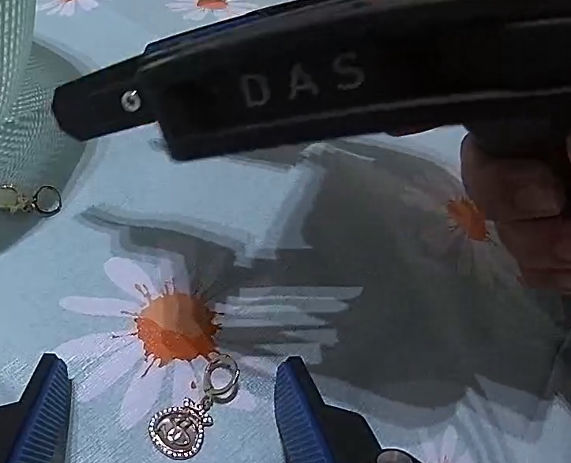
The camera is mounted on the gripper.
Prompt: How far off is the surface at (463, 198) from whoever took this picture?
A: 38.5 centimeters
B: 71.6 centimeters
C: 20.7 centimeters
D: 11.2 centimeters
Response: C: 20.7 centimeters

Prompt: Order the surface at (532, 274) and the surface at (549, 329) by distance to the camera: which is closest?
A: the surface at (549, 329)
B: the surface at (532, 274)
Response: B: the surface at (532, 274)

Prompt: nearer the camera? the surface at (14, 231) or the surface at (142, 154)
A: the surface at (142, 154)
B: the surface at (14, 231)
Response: B: the surface at (14, 231)

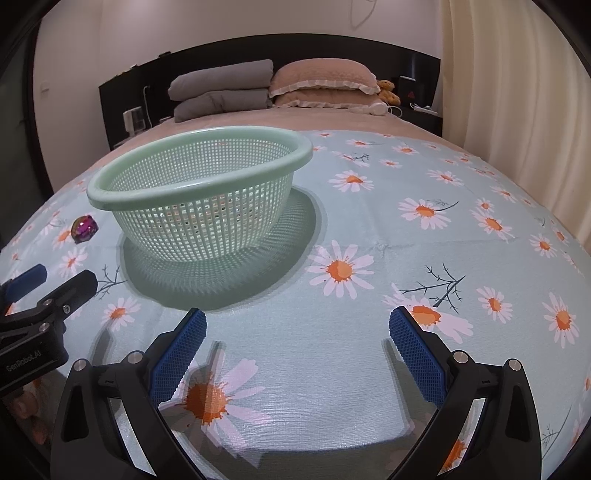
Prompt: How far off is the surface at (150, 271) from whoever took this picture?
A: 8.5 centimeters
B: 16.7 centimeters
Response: B: 16.7 centimeters

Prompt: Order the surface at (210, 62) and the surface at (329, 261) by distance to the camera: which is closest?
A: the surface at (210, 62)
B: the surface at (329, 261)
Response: B: the surface at (329, 261)

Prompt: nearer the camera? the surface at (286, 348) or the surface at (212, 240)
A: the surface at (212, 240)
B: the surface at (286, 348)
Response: B: the surface at (286, 348)

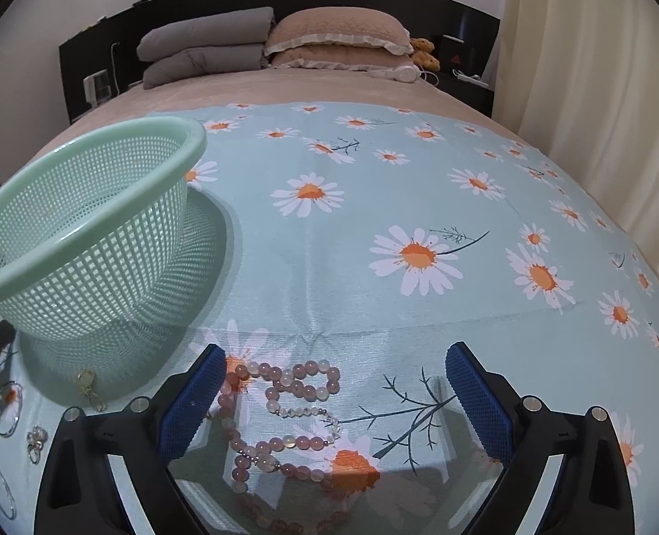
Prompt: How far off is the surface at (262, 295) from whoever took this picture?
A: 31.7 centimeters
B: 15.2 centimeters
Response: B: 15.2 centimeters

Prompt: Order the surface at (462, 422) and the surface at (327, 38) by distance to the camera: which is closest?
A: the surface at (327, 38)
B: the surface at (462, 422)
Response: B: the surface at (462, 422)

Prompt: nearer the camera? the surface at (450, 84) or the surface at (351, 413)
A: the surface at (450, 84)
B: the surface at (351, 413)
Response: B: the surface at (351, 413)

